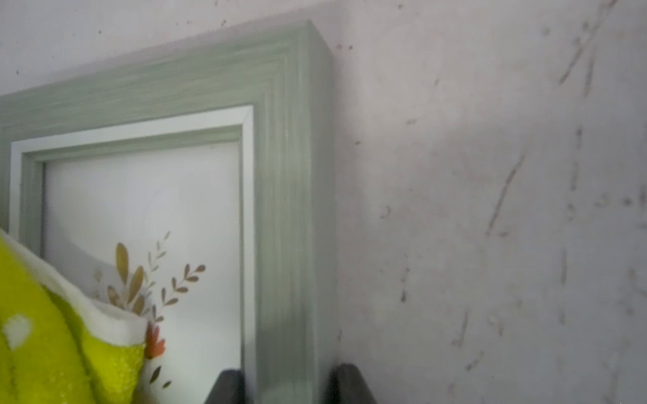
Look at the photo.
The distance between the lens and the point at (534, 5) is 0.09 meters.
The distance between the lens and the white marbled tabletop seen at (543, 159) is 0.09 meters.
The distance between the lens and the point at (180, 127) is 0.11 meters.
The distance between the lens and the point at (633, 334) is 0.08 meters.
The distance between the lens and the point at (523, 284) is 0.09 meters.
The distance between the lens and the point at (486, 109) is 0.09 meters.
